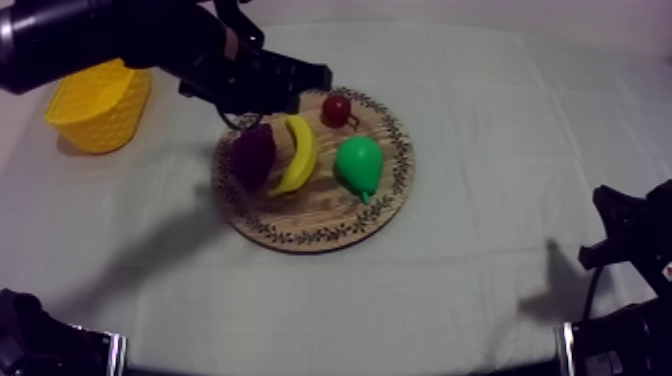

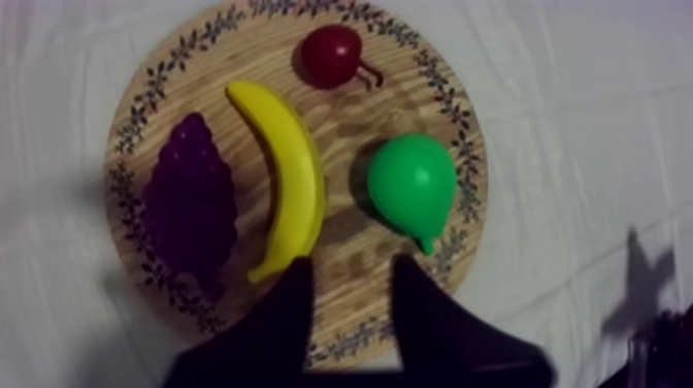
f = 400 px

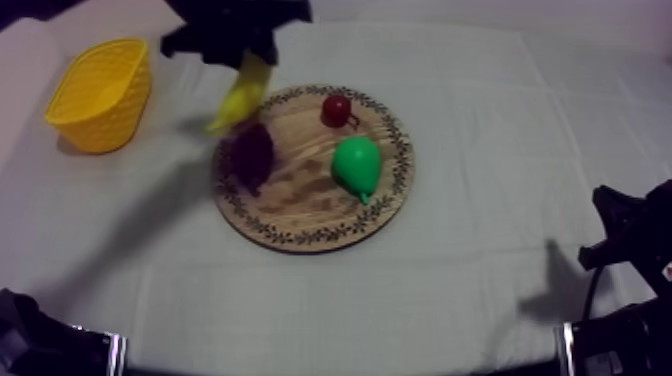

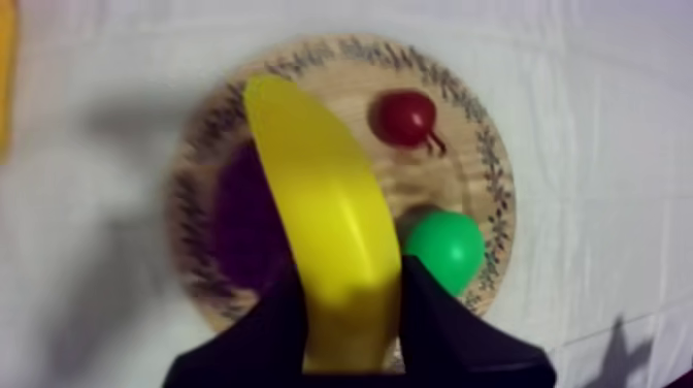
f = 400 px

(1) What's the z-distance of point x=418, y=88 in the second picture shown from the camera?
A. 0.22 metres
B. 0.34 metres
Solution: B
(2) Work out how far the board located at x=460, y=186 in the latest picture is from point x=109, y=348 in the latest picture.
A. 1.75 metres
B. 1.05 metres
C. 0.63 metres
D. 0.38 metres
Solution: D
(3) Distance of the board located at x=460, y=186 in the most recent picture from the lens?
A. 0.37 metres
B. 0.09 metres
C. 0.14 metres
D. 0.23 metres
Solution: A
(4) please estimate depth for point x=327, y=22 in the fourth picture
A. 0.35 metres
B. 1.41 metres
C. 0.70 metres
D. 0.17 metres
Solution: A
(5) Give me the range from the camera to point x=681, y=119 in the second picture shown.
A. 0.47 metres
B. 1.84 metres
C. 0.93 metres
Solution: A
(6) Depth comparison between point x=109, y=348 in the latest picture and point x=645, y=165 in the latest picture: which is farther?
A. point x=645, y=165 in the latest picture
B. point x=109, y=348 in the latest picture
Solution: A
